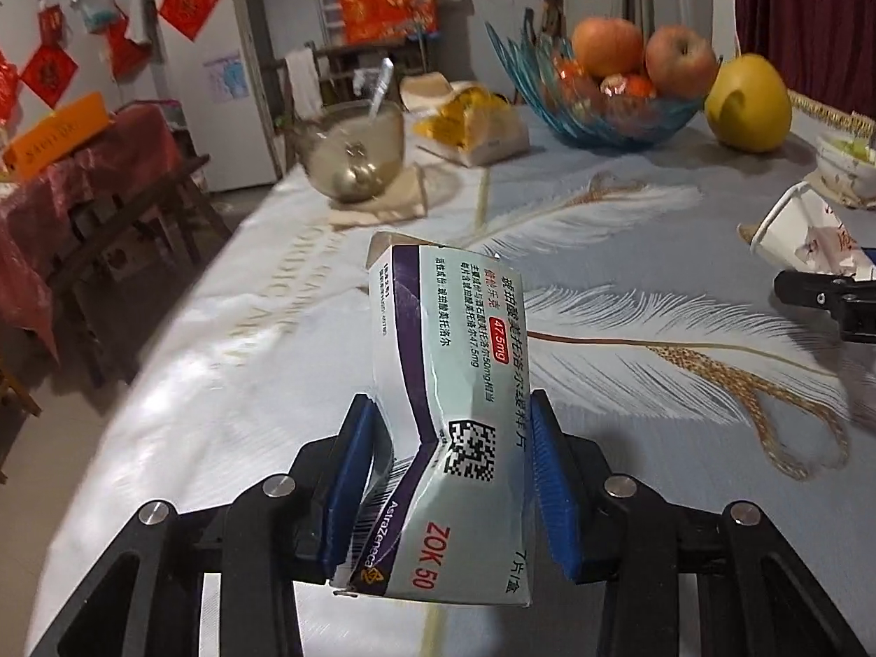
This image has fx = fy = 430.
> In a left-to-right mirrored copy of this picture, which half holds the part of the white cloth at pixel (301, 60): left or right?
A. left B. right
B
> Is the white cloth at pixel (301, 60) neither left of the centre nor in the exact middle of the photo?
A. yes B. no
B
